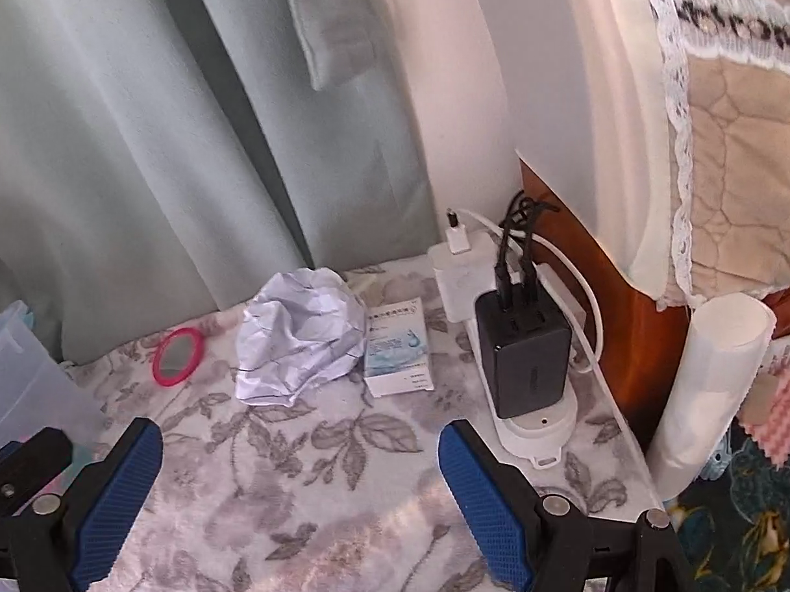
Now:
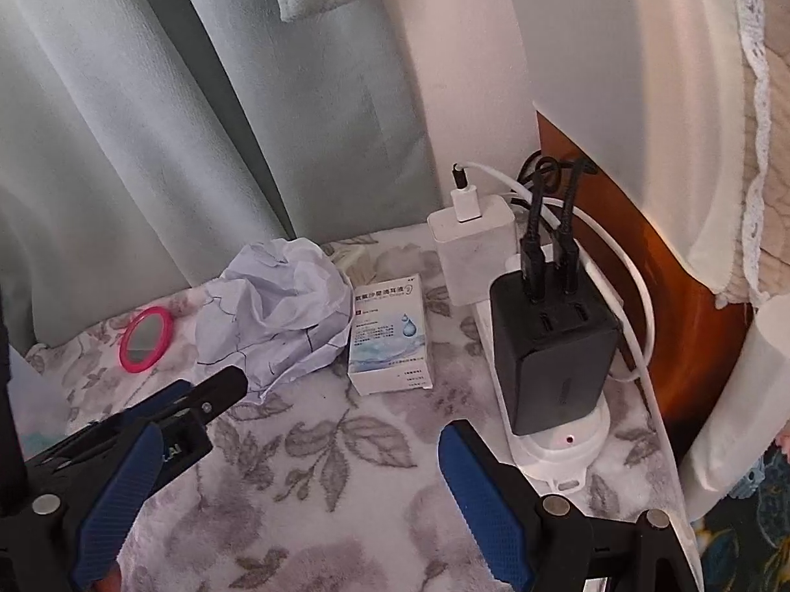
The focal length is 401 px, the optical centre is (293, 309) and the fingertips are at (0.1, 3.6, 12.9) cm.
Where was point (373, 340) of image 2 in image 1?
[384, 350]
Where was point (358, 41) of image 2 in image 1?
[371, 100]
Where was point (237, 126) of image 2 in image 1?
[267, 170]
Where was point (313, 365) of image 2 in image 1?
[334, 373]
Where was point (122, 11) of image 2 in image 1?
[174, 66]
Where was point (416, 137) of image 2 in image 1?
[418, 181]
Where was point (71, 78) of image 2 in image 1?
[124, 120]
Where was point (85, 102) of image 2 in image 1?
[135, 142]
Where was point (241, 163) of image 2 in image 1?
[270, 202]
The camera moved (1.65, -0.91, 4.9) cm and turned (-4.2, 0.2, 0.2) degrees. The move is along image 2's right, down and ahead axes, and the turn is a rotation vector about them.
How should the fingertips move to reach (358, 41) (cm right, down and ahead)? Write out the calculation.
In image 1: (371, 100)
Lens distortion: too large to triangulate
Estimated depth ~ 21.5 cm
Right of the camera ~ 4.2 cm
Down from the camera ~ -17.4 cm
From the fingertips = (right, down, depth) - fingertips = (4.2, -17.4, 21.5) - (0.1, 3.6, 12.9) = (4.1, -21.0, 8.6) cm
Between the fingers? no
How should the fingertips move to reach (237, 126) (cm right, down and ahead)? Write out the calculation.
In image 1: (267, 170)
Lens distortion: too large to triangulate
Estimated depth ~ 25.3 cm
Right of the camera ~ -3.9 cm
Down from the camera ~ -12.6 cm
From the fingertips = (right, down, depth) - fingertips = (-3.9, -12.6, 25.3) - (0.1, 3.6, 12.9) = (-4.0, -16.2, 12.4) cm
Between the fingers? no
